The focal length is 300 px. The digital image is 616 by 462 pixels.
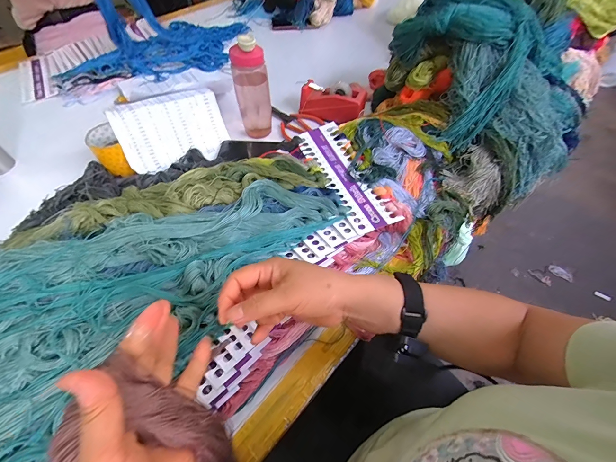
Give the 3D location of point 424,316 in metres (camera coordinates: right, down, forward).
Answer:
(0.122, 0.089, 0.309)

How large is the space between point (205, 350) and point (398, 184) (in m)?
0.389

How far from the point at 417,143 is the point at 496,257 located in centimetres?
98.2

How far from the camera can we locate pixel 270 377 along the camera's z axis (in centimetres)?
37.9

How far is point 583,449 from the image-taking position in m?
0.178

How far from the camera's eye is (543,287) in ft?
3.933

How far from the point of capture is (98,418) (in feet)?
0.574

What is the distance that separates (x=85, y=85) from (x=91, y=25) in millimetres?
415

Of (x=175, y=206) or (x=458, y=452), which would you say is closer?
(x=458, y=452)

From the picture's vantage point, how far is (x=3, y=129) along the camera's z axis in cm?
69.2

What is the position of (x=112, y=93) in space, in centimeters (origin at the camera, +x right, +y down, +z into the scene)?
(-50.2, -35.2, 75.9)

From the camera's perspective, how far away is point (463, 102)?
0.546m

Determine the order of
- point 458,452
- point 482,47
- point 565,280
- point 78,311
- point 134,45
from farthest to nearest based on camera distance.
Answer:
1. point 565,280
2. point 134,45
3. point 482,47
4. point 78,311
5. point 458,452

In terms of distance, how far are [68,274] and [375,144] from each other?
0.490 metres

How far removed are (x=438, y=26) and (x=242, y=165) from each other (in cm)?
42.7

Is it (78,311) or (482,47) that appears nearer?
(78,311)

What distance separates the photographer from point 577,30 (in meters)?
0.738

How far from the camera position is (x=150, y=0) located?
1.854 m

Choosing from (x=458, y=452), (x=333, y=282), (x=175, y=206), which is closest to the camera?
(x=458, y=452)

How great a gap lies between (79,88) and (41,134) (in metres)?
0.169

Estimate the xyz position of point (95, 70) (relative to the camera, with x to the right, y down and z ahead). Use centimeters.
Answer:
(-59.2, -44.7, 82.4)

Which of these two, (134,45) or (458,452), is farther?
(134,45)

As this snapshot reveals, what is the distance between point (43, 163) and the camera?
67.1cm
